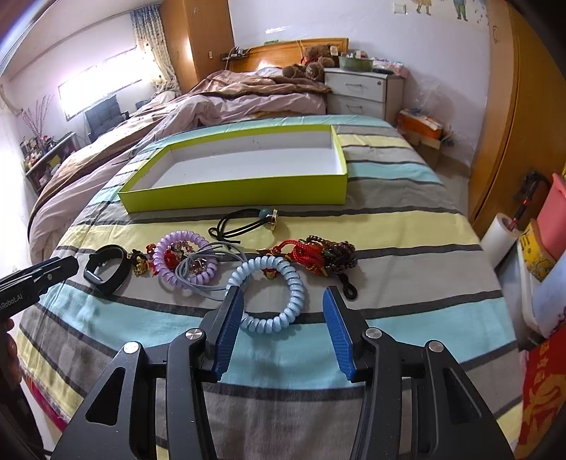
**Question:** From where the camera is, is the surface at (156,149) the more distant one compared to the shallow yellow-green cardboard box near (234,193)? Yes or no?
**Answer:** Yes.

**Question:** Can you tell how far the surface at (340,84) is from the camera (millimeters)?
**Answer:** 1002 millimeters.

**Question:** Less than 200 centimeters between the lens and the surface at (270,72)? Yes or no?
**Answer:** Yes.

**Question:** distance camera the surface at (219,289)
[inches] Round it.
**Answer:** 6 inches.

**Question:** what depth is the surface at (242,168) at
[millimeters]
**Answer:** 273 millimeters.

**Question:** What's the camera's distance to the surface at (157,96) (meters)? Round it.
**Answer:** 1.95 meters.

